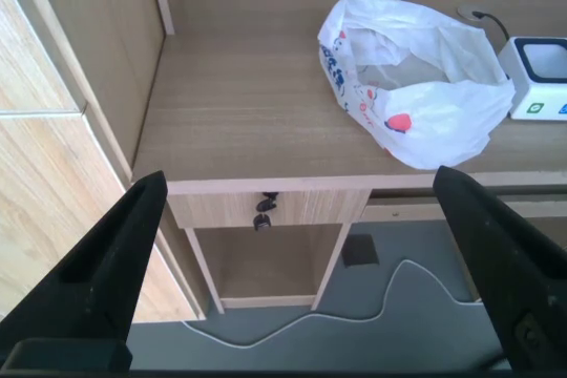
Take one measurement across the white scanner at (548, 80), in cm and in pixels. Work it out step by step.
True size ≈ 12.2 cm
Edge pixels: (548, 38), (548, 120)
Size in the image = 120 − 38 = 82 px
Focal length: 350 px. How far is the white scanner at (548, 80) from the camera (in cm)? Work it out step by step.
Distance = focal length × true size / size in the image = 350 × 12.2 / 82 = 52.1 cm
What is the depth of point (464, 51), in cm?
52.0
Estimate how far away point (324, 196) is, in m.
0.494
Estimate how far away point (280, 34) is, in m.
0.620
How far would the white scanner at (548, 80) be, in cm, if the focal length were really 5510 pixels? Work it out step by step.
Distance = focal length × true size / size in the image = 5510 × 12.2 / 82 = 819.8 cm
